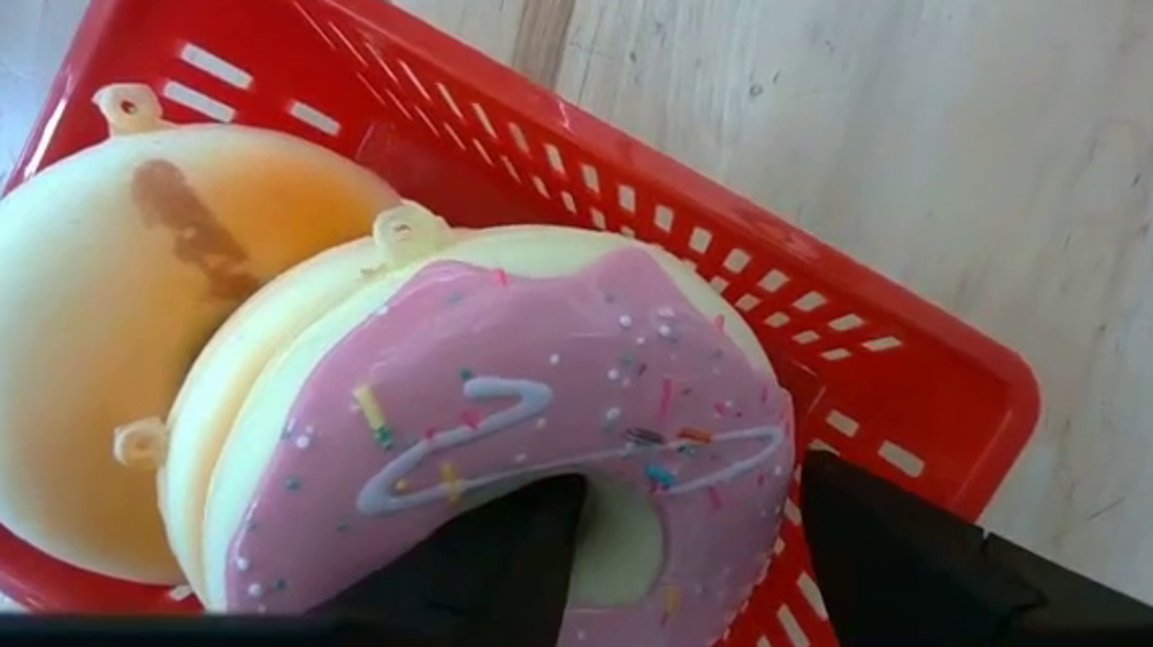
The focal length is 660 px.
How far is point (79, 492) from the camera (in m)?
0.09
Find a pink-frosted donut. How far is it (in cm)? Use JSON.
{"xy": [486, 413], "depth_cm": 7.5}
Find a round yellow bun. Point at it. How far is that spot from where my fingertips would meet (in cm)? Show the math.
Where the fingertips would meet: pixel (693, 474), depth ≈ 11.0 cm
Round yellow bun: pixel (120, 336), depth ≈ 9.2 cm
Ahead = object depth - fingertip depth = 9.2 - 11.0 = -1.8 cm
Right of the fingertips ≈ -8.3 cm
Down from the fingertips ≈ -2.2 cm
Straight-line distance = sqrt(ahead^2 + right^2 + down^2) = sqrt((-1.8)^2 + (-8.3)^2 + (-2.2)^2) = 8.8 cm
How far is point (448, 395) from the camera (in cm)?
7.3
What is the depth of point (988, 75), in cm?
14.3
